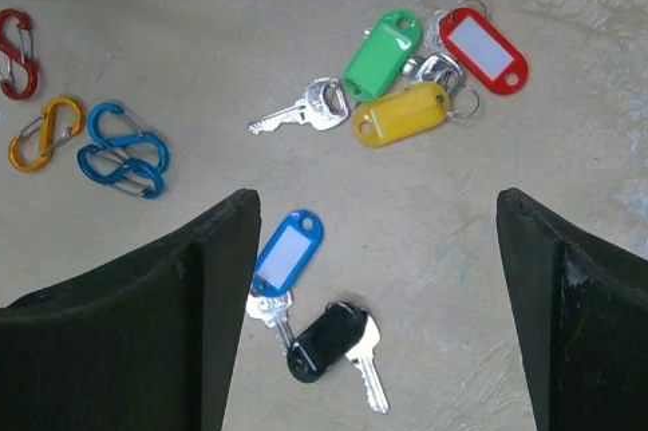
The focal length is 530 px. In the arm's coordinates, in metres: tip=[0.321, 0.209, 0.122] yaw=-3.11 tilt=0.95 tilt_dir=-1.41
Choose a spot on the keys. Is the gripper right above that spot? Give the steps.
Keys: at (295, 115)
Going straight down, the gripper lands at: (419, 186)
Offset right in the image ~ -0.062 m
Offset up in the image ~ 0.035 m
Image right, in the arm's axes = (cos(yaw), sin(yaw)) = (cos(-3.11), sin(-3.11)) = (-1.000, -0.032)
Image up, in the arm's axes = (-sin(yaw), cos(yaw)) = (0.032, -1.000)
Move = offset right * image right + offset up * image up = -0.062 * (-1.000, -0.032) + 0.035 * (0.032, -1.000) = (0.063, -0.033) m
New position = tip + move = (0.321, 0.209) + (0.063, -0.033) = (0.384, 0.176) m
Distance to move = sqrt(0.063**2 + (-0.033)**2) = 0.071 m
Lined up (within 0.02 m)? 0.071 >= 0.02, so no
